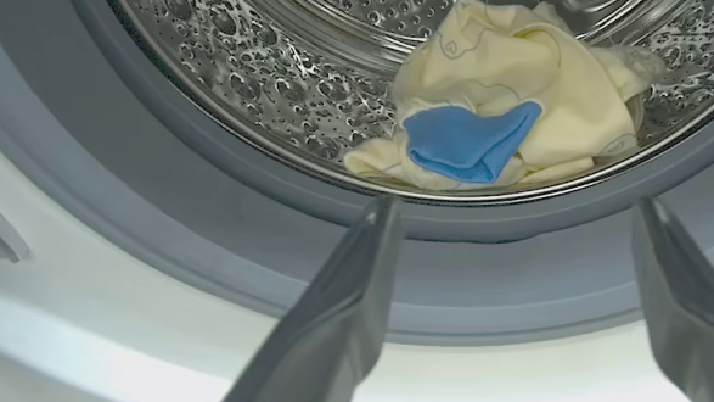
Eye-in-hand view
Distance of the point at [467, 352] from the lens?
Looks like 11.9 inches.
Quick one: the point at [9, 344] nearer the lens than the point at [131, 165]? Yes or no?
No.
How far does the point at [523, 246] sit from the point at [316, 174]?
Just about 4.4 inches.
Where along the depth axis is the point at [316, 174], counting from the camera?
Close to 12.6 inches.
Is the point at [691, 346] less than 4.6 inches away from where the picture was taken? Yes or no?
Yes.
